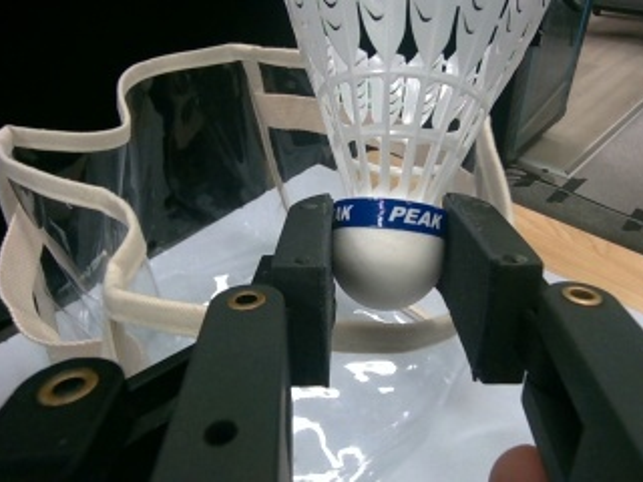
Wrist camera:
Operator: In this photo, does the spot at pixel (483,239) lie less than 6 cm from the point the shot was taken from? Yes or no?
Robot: No.
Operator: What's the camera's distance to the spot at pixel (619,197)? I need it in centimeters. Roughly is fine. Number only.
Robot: 152
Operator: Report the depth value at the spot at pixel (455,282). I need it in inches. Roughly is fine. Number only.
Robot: 4
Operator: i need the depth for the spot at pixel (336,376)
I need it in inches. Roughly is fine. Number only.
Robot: 13
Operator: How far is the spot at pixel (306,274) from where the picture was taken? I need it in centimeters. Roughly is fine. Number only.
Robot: 8
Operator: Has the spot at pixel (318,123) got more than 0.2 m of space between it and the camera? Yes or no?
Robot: Yes.
